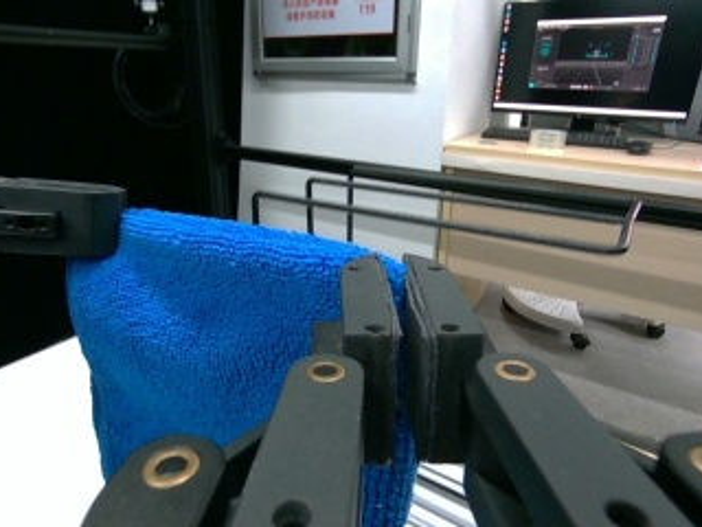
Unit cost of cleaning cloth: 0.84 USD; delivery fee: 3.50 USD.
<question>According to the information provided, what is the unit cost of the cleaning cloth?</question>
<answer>The unit cost of the cleaning cloth is 0.84 USD.</answer>
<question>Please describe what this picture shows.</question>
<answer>The picture shows a dark gripper grasping a blue towel in an indoor workspace, with a metal rack, a wall-mounted sign, and a desk bearing a computer monitor in the background.</answer>
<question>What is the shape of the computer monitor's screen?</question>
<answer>The screen of the monitor is rectangular.</answer>
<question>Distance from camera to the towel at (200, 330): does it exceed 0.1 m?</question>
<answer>yes</answer>
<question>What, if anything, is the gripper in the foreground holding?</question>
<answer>The gripper is holding a blue towel between its fingers.</answer>
